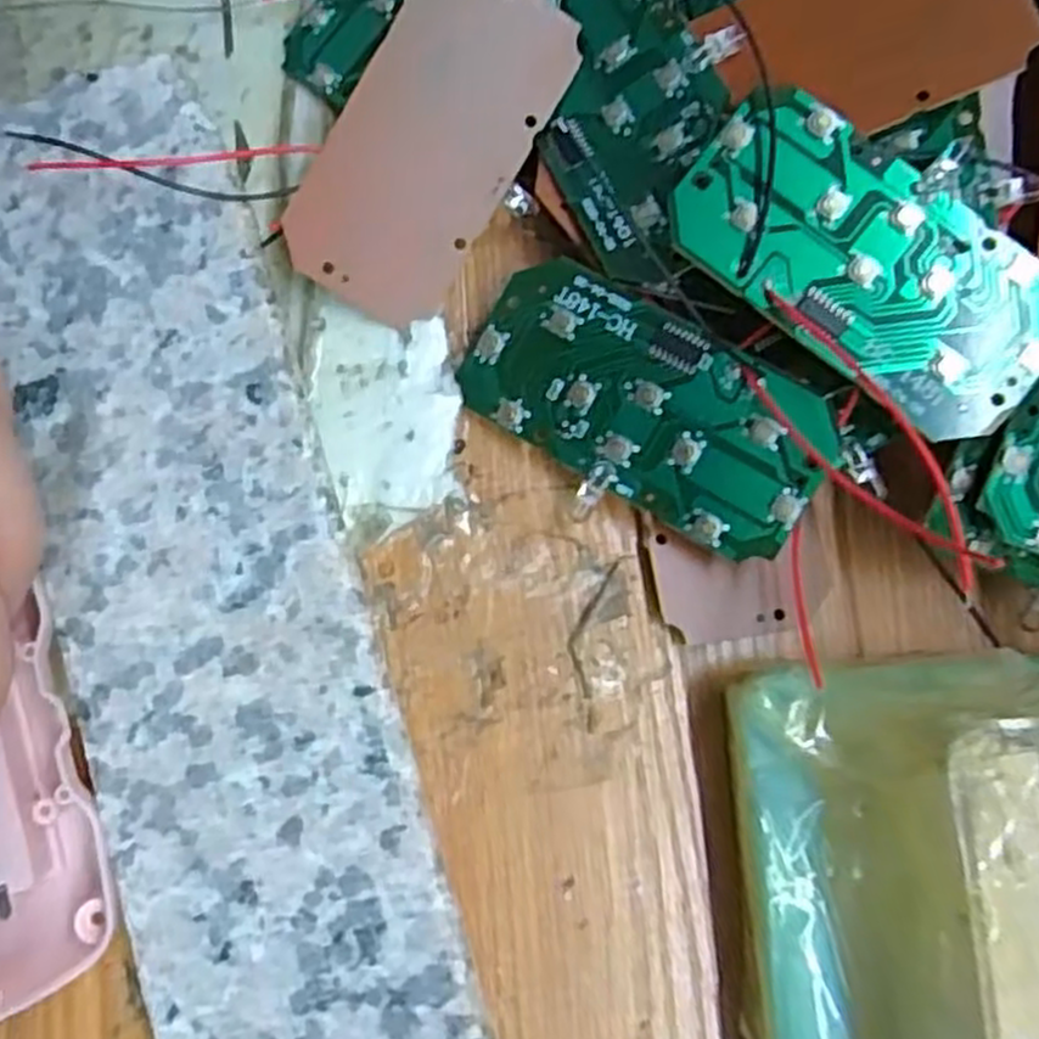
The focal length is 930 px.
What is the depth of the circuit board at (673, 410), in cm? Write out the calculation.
Opposite edges: (486, 316), (813, 499)
Physical size ≈ 7.7 cm
Apparent size = √((813 - 486)² + (499 - 316)²) = 375 px
Depth = focal length · physical size / apparent size = 930 · 7.7 / 375 = 19.1 cm
